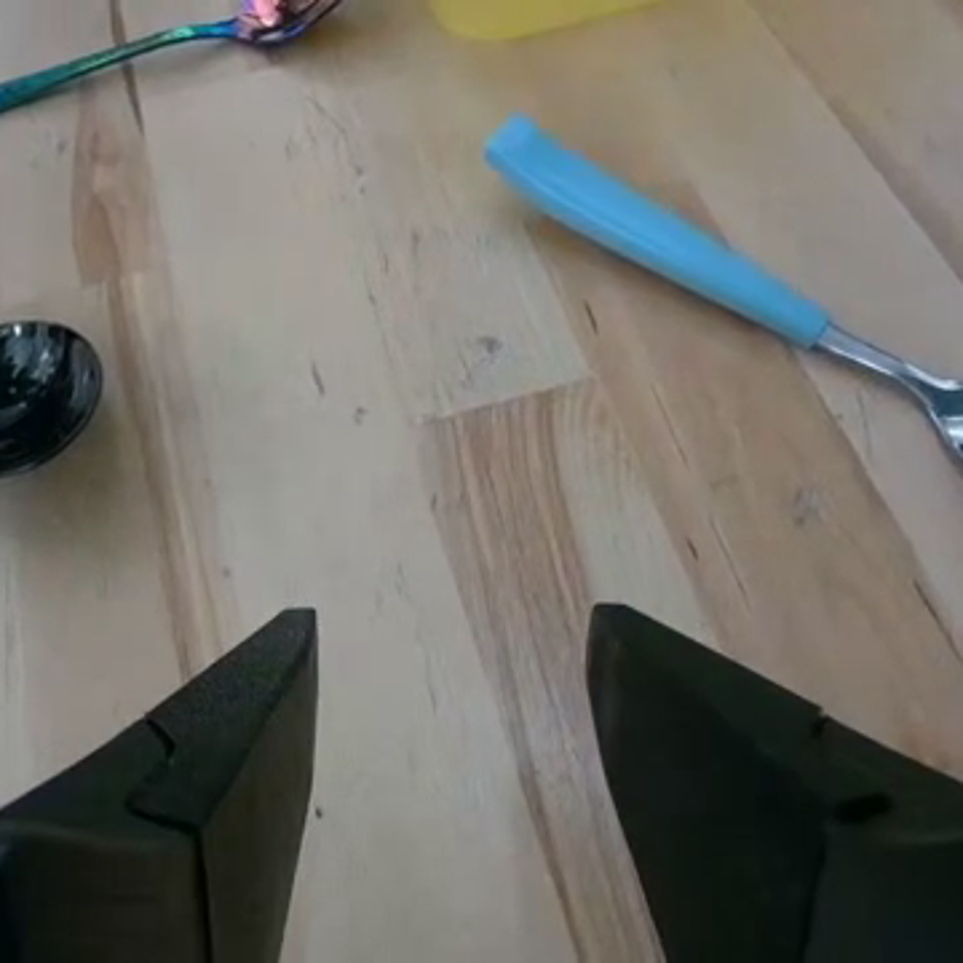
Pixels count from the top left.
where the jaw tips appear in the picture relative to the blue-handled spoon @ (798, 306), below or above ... Below.
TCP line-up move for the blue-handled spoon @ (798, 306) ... 81 mm right; 29 mm up.
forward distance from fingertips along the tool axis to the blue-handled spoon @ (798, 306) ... 93 mm.
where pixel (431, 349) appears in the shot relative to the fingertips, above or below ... Above.
